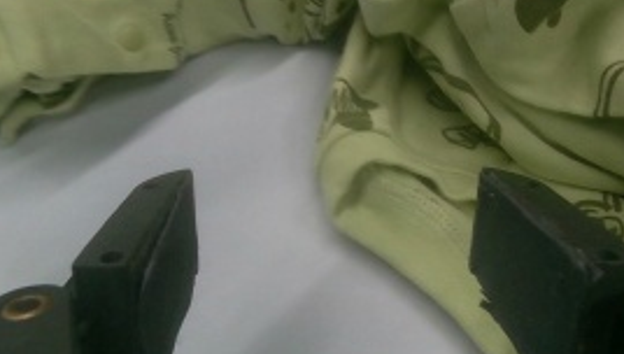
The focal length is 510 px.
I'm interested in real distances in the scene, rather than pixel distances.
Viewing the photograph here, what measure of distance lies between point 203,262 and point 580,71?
132 mm

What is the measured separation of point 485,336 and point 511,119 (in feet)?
0.250

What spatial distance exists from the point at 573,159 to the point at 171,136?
0.469 ft

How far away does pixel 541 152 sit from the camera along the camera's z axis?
0.173 meters

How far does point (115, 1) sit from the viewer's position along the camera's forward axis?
175 millimetres

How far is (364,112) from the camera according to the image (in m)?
0.186

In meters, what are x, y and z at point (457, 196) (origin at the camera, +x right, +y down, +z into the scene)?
(0.047, 0.006, 0.168)

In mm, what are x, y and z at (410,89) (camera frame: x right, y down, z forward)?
(40, -35, 205)

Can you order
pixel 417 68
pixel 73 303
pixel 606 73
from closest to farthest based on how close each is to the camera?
pixel 73 303
pixel 606 73
pixel 417 68

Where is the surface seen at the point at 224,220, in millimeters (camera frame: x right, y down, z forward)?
(-30, 14, 169)

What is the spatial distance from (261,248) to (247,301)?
0.74 inches

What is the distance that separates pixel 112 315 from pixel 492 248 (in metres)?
0.067

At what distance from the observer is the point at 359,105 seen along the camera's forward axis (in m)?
0.188

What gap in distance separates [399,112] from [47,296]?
0.152 metres

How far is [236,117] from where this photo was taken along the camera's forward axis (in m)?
0.200

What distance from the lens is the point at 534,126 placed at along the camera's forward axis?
17.5 cm

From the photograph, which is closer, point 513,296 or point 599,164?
point 513,296

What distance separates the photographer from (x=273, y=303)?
15.1cm

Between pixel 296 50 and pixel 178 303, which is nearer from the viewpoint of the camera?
pixel 178 303

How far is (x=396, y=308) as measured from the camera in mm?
152

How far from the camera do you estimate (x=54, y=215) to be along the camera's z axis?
167 millimetres

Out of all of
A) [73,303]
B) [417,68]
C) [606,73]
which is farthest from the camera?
[417,68]

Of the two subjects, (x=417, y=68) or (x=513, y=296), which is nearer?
(x=513, y=296)
